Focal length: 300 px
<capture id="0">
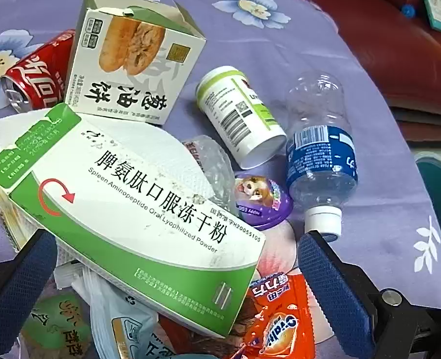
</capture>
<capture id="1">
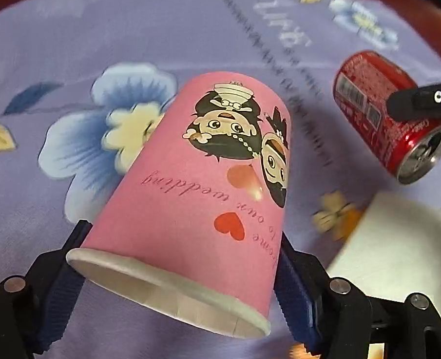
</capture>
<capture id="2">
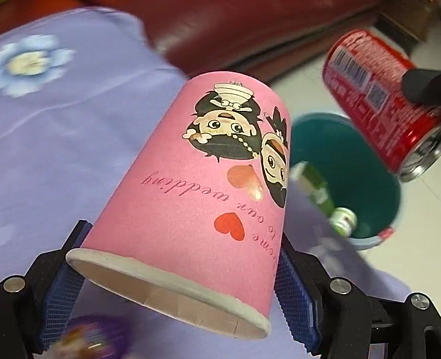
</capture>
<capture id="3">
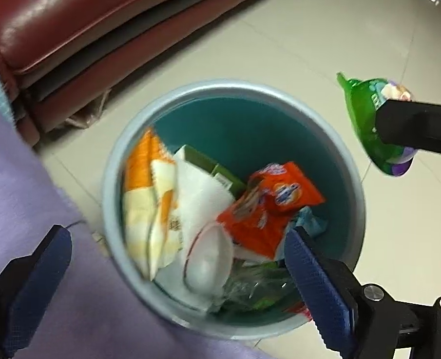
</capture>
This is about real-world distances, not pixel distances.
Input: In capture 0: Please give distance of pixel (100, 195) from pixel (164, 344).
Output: The direct distance between pixel (100, 195) and pixel (164, 344) works out to 11.0 centimeters.
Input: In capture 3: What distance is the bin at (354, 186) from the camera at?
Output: The bin at (354, 186) lies at roughly 26.6 centimeters from the camera.
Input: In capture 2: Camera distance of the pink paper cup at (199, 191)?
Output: The estimated depth of the pink paper cup at (199, 191) from the camera is 7.5 centimeters.
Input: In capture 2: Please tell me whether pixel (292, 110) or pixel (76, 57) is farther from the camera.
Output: Checking pixel (292, 110) against pixel (76, 57), the farther from the camera turns out to be pixel (292, 110).
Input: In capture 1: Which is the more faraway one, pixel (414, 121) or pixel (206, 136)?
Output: Out of pixel (414, 121) and pixel (206, 136), the one further from the camera is pixel (414, 121).
